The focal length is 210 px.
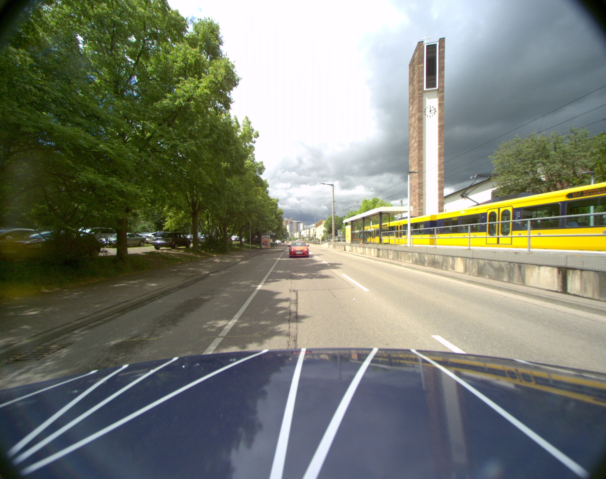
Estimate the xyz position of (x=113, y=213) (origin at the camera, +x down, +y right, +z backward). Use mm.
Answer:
(-814, -5471, -6110)

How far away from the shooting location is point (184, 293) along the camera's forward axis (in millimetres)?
7256

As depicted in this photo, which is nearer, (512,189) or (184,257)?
(184,257)

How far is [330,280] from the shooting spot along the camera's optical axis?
8416mm

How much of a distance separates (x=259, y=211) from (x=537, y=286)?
17.9 meters

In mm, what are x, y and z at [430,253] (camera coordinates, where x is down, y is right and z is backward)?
(525, 5522, -9290)

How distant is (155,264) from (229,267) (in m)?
4.11

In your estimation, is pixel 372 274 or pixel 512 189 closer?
pixel 372 274

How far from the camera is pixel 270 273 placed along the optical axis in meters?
11.0

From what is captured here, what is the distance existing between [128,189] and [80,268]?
5.05 meters

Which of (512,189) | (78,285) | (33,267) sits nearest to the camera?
(78,285)

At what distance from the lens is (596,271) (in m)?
4.20

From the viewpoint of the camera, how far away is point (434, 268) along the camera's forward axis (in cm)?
904

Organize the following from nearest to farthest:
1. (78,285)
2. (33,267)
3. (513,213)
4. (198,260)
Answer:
(78,285)
(33,267)
(513,213)
(198,260)

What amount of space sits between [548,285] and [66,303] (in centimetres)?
1201

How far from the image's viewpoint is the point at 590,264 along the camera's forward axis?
457 cm

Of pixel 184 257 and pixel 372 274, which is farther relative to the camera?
pixel 184 257

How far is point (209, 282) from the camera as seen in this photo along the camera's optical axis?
29.6ft

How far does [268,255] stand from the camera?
2314cm

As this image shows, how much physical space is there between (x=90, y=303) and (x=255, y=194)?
1775 centimetres

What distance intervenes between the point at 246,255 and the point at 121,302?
16.1 meters

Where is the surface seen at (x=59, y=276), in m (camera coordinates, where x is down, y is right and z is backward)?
(1.24, -8.91, -7.73)

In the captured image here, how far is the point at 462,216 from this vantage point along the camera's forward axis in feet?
47.6
